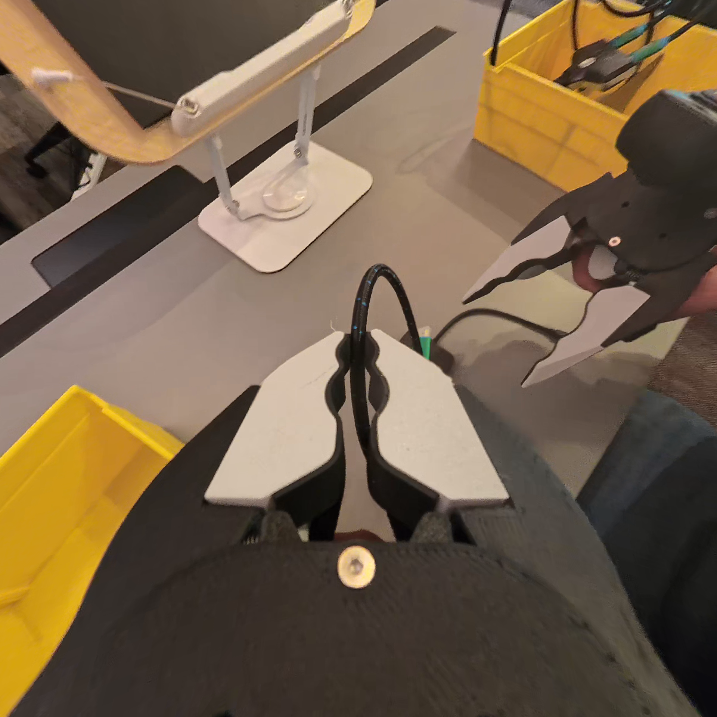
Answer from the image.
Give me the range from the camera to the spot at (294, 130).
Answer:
About 19.6 inches.
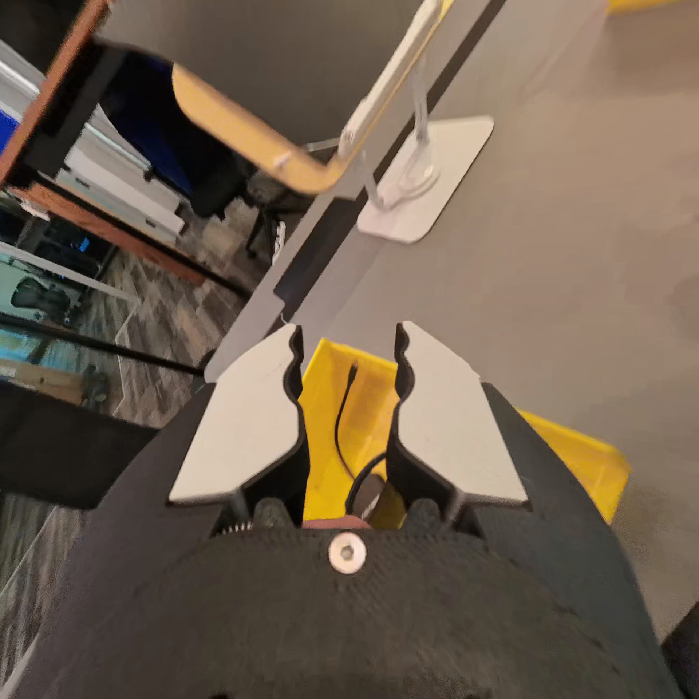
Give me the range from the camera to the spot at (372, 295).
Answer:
About 18.9 inches.
